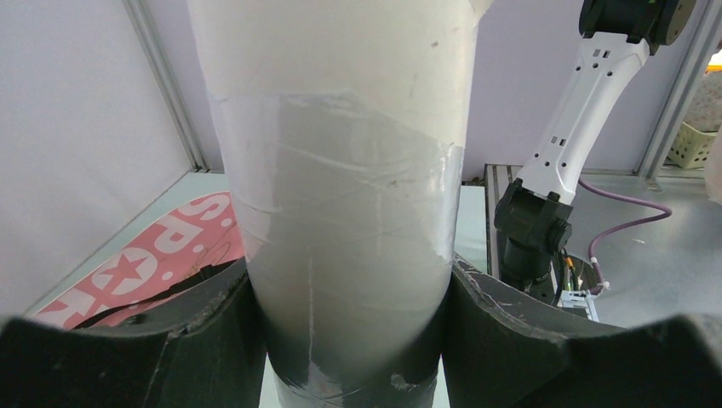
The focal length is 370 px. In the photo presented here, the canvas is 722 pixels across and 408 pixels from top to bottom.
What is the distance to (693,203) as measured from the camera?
645 millimetres

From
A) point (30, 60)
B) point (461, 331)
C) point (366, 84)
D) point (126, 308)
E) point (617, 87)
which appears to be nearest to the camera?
point (366, 84)

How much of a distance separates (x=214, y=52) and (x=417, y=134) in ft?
0.13

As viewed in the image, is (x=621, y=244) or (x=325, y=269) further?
(x=621, y=244)

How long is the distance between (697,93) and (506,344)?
89.8 centimetres

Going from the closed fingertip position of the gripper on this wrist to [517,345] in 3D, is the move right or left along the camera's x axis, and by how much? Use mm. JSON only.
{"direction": "right", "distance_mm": 32}

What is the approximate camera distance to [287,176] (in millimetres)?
70

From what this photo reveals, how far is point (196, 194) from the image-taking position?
2.722 feet

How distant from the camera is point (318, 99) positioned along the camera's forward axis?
0.203 feet

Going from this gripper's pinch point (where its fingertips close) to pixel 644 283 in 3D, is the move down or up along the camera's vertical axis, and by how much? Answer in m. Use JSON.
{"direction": "down", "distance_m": 0.094}

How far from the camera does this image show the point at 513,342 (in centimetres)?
7.1

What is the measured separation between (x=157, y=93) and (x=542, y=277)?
869mm

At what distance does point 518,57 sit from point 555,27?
7.3 cm

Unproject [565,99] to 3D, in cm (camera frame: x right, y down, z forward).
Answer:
(23.9, -12.5, 42.9)

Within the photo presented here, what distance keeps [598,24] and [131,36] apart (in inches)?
33.07

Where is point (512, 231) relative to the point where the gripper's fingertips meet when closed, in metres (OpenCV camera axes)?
(0.193, 0.017, 0.320)

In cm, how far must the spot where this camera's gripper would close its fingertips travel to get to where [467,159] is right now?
71.2

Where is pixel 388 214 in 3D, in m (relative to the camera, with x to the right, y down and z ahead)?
(0.005, 0.002, 0.074)

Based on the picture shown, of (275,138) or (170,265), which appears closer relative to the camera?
(275,138)

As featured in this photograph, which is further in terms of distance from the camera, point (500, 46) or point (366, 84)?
point (500, 46)

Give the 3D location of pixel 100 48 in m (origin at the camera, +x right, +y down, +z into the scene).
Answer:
(-0.505, -0.299, 0.694)

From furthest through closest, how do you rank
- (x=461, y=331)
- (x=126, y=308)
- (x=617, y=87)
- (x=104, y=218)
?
(x=104, y=218)
(x=126, y=308)
(x=617, y=87)
(x=461, y=331)

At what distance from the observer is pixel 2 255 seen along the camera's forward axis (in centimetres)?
56.4

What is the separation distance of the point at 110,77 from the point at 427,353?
856 millimetres

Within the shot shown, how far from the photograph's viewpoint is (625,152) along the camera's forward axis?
73.1cm

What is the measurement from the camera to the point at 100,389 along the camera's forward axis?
1.96 inches

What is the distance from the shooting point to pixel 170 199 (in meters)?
0.82
